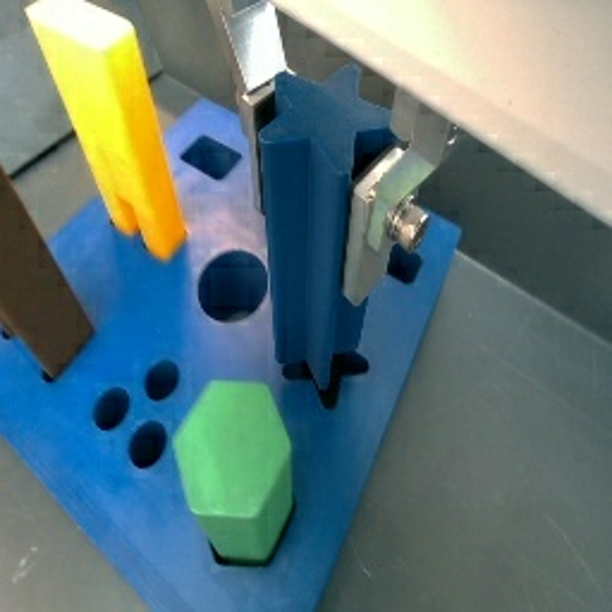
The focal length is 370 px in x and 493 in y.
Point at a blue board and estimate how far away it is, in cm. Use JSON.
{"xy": [144, 311], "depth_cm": 21.7}
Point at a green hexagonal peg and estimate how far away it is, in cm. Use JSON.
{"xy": [233, 450], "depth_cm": 12.8}
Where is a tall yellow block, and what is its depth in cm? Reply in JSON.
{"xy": [92, 53], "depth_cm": 16.1}
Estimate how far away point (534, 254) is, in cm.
27.2
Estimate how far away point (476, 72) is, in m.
0.066
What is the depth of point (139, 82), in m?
0.179
